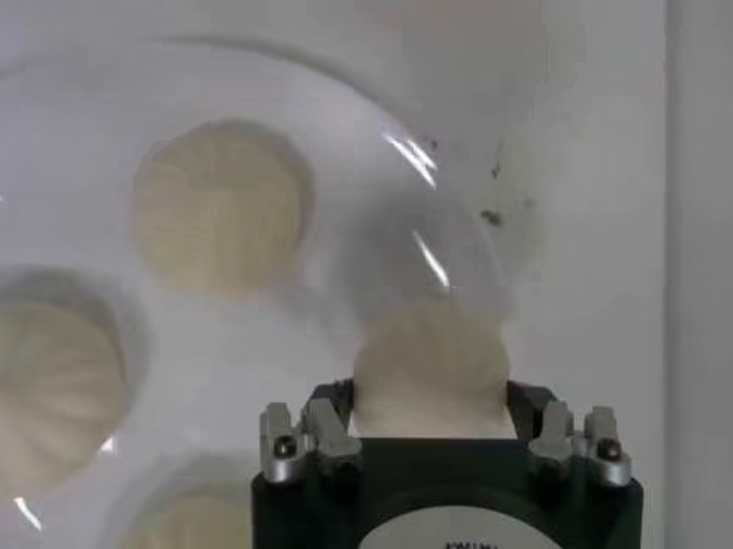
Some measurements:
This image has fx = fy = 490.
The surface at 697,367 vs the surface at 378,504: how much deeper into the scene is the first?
204 mm
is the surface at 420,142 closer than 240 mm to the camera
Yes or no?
no
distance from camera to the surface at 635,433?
331 mm
